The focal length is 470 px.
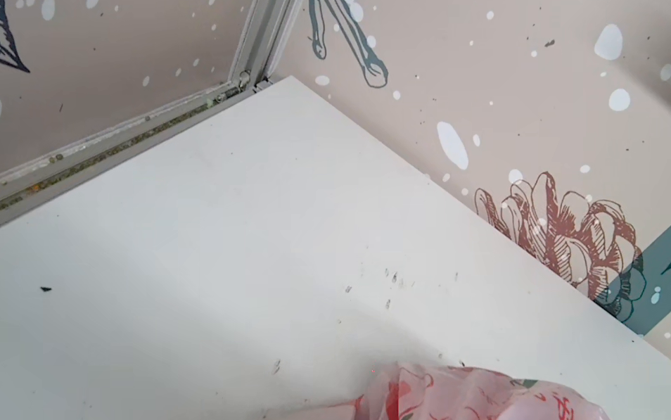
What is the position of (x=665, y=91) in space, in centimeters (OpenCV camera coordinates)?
(37.3, -12.4, 51.6)

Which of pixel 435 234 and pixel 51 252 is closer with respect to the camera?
pixel 51 252

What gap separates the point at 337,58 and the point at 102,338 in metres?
0.45

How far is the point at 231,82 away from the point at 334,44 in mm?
142

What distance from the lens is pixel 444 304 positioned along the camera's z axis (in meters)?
0.46

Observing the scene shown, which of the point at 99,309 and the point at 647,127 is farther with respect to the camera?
the point at 647,127

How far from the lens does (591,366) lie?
504 millimetres

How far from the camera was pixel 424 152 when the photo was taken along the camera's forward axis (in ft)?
2.10

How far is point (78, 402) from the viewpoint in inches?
10.25

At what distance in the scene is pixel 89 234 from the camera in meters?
0.34

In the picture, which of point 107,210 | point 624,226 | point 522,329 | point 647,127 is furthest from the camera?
point 624,226

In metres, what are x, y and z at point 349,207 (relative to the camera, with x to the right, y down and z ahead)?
(0.018, 0.000, 0.503)

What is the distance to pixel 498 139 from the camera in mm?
601

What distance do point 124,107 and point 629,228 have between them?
1.975 feet

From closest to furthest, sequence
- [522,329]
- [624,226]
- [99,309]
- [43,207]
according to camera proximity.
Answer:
[99,309] → [43,207] → [522,329] → [624,226]

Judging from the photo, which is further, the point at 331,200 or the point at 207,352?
the point at 331,200

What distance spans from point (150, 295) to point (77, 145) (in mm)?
205

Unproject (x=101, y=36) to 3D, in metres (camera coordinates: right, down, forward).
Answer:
(-0.188, -0.129, 0.422)

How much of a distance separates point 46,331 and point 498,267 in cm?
46.0

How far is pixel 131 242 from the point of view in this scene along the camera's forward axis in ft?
1.15

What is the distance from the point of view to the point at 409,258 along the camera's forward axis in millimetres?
489

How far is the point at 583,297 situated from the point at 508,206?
0.509 ft

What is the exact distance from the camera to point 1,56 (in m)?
0.35
